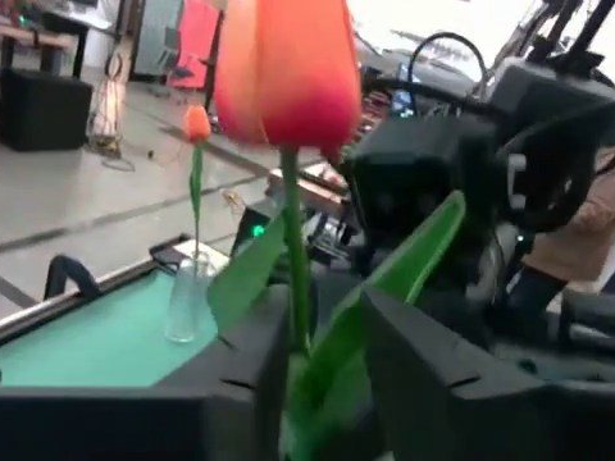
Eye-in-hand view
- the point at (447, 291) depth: 17 centimeters
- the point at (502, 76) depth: 20 centimeters
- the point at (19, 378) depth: 45 centimeters
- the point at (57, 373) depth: 47 centimeters
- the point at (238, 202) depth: 377 centimeters
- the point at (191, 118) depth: 51 centimeters
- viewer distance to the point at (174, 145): 473 centimeters
